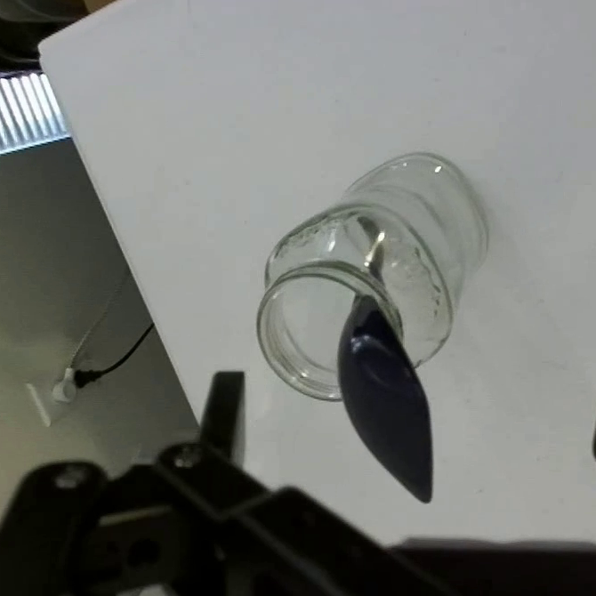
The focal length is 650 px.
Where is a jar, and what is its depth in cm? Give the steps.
Pixel: (391, 247)
Endpoints: (322, 212), (431, 356)
Size in the image = √((431 − 322)² + (356 − 212)²) = 181 px
Actual size ≈ 7.8 cm
Distance from the camera = focal length × actual size ÷ size in the image = 650 × 7.8 ÷ 181 = 28.0 cm
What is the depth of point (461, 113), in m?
0.369
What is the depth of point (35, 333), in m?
0.931
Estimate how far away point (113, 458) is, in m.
1.030
